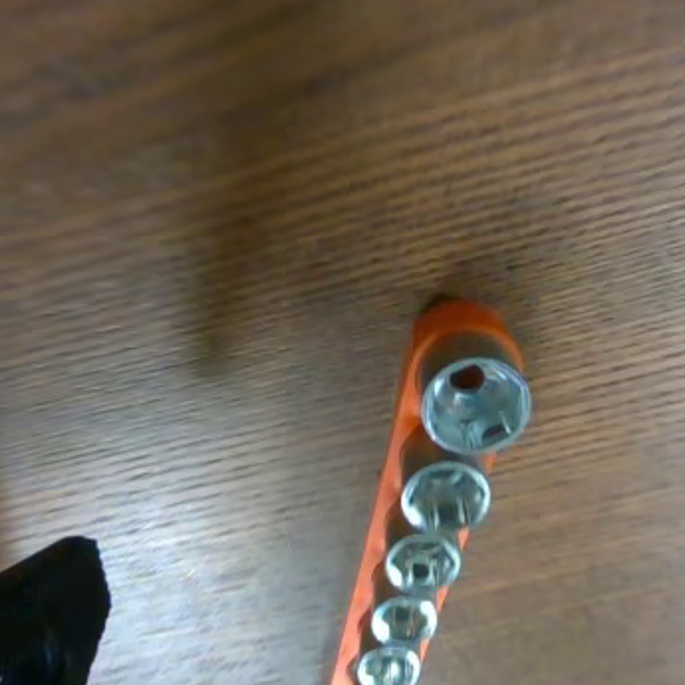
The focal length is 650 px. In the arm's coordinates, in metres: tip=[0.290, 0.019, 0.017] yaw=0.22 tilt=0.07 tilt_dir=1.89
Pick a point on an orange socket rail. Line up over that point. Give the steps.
Orange socket rail: at (459, 316)
Spot straight below the gripper: (410, 527)
Error right in the picture ≈ 0.008 m
Error up in the picture ≈ 0.032 m
Picture right, in the arm's axes = (cos(yaw), sin(yaw)) = (cos(0.22), sin(0.22)) = (0.976, 0.218)
Picture up, in the arm's axes = (-sin(yaw), cos(yaw)) = (-0.218, 0.976)
Move = error right × picture right + error up × picture up = 0.008 × (0.976, 0.218) + 0.032 × (-0.218, 0.976) = (0.001, 0.033) m
Target = tip + move = (0.290, 0.019) + (0.001, 0.033) = (0.291, 0.052) m
Distance to move = √(0.001² + 0.033²) = 0.033 m
Lined up to begin with (within 0.02 m)? 0.033 ≥ 0.02, so no
